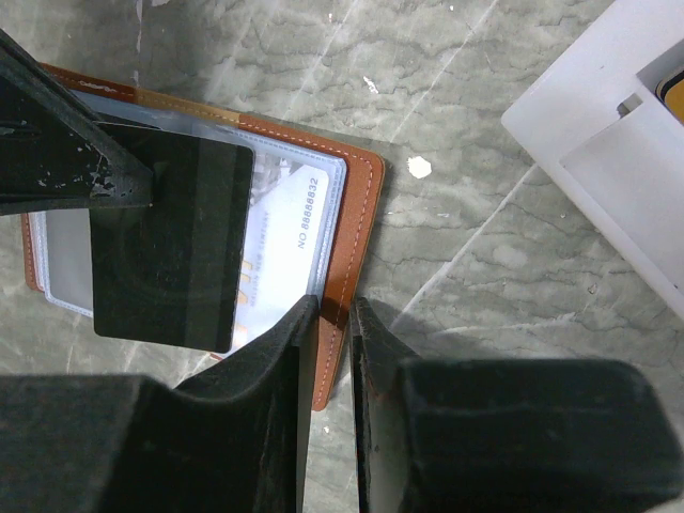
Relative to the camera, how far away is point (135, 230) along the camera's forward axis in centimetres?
15.6

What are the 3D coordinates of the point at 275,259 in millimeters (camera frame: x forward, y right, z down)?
(153, -27, 2)

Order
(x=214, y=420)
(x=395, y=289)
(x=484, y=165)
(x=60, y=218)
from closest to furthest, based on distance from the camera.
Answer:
1. (x=214, y=420)
2. (x=484, y=165)
3. (x=395, y=289)
4. (x=60, y=218)

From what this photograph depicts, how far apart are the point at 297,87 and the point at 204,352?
0.400 feet

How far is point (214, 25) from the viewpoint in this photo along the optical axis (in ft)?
0.476

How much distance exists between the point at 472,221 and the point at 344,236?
0.042 metres

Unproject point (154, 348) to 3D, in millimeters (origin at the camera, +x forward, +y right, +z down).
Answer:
(201, -94, 46)

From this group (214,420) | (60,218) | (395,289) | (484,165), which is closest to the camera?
(214,420)

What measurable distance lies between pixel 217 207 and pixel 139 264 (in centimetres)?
4.0

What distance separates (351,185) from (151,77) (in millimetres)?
92

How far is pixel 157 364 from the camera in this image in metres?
0.204

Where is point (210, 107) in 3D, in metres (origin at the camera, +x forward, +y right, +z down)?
(0.151, -0.051, -0.053)

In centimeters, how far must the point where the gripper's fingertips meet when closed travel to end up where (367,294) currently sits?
1.0

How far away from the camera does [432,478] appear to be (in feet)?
0.094

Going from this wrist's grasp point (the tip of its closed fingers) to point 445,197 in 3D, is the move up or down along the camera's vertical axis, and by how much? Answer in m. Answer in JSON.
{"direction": "up", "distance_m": 0.035}

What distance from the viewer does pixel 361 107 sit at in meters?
0.135

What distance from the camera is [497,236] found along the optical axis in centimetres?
13.1

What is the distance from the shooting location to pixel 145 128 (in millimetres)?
146

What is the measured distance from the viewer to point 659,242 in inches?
3.30

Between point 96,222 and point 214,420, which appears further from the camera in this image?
point 96,222

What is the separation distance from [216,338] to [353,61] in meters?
0.118

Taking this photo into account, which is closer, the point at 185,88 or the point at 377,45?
the point at 377,45

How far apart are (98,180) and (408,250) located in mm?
103

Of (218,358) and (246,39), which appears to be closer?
(246,39)

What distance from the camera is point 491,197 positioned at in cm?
12.8

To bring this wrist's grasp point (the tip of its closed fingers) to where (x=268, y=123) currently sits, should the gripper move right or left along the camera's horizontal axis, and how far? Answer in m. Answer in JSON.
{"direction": "left", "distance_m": 0.025}

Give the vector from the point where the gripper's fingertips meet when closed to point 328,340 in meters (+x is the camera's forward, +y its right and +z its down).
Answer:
(0.006, -0.005, 0.015)
